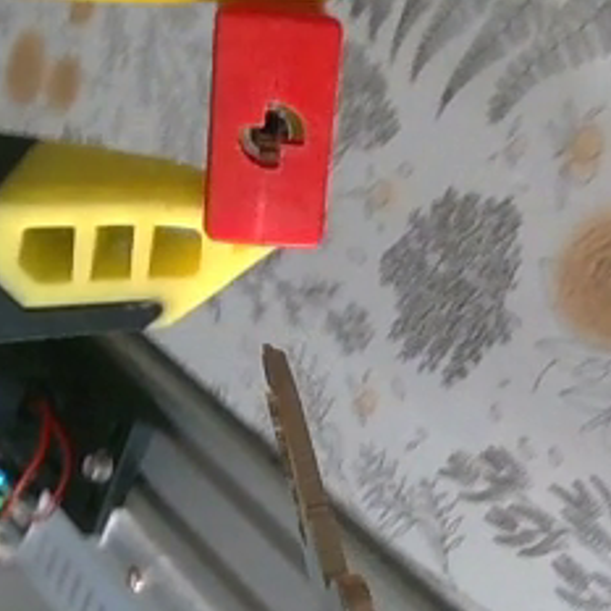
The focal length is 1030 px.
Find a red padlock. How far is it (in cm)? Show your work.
Location: (274, 43)
Edges: (262, 242), (281, 1)
Apparent size = sqrt((281 - 262)^2 + (242 - 1)^2) = 242 px
Physical size: about 3.9 cm
Depth = focal length * physical size / apparent size = 1030 * 3.9 / 242 = 16.6 cm
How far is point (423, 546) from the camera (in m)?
0.334
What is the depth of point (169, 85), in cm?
44.3
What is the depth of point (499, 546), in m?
0.315
